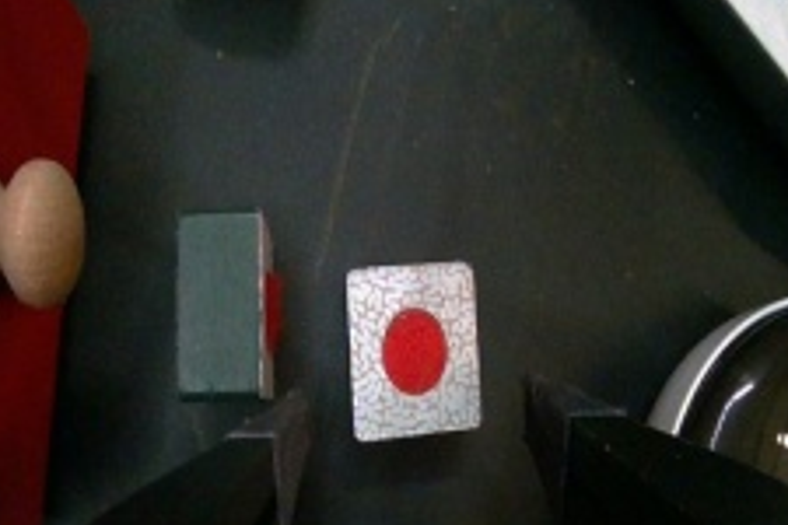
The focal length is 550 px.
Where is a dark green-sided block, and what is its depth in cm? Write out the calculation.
Position in the image: (225, 299)
Edges: (176, 304), (264, 304)
Size in the image = 264 − 176 = 88 px
Physical size ≈ 2.2 cm
Depth = focal length × physical size ÷ size in the image = 550 × 2.2 ÷ 88 = 13.8 cm
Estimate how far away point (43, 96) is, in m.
0.141
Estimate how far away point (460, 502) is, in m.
0.176
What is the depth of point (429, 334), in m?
0.150
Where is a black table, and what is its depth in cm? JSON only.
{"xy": [604, 187], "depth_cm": 19.0}
